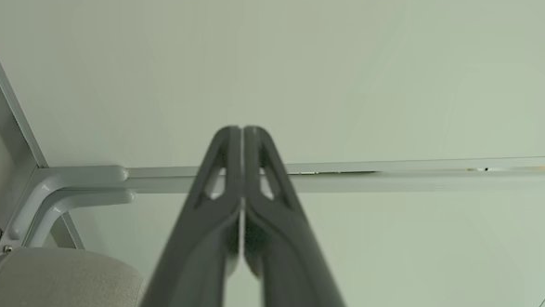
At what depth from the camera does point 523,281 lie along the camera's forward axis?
111.0 centimetres

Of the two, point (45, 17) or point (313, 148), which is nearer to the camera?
point (45, 17)

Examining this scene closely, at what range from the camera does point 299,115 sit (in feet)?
2.545

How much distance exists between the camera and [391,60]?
2.317 feet

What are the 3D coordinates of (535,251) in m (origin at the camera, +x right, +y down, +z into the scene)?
(0.559, 0.208, 1.037)

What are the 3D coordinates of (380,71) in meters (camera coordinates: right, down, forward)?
(0.166, -0.128, 0.718)

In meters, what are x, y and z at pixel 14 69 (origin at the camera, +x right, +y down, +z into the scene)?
(-0.412, -0.133, 0.683)

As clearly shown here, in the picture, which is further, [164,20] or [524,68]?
[524,68]

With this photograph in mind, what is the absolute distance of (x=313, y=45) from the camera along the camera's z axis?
2.236 ft

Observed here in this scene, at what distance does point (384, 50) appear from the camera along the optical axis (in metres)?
0.694

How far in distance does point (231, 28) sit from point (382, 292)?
2.498ft

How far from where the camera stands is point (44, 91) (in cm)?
71.7

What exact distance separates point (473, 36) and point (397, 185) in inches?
12.25

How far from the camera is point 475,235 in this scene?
3.254ft

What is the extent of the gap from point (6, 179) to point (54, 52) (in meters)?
0.300

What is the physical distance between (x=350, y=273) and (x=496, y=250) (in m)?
0.310

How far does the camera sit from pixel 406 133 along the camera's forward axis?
0.814 metres

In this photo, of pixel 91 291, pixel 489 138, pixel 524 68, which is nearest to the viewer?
pixel 91 291

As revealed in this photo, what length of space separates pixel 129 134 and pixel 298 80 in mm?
312

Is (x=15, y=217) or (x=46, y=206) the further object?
(x=46, y=206)

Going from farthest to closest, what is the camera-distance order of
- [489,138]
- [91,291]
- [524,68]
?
[489,138] > [524,68] > [91,291]

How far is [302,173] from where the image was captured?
2.821 ft

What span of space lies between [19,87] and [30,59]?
0.219 feet
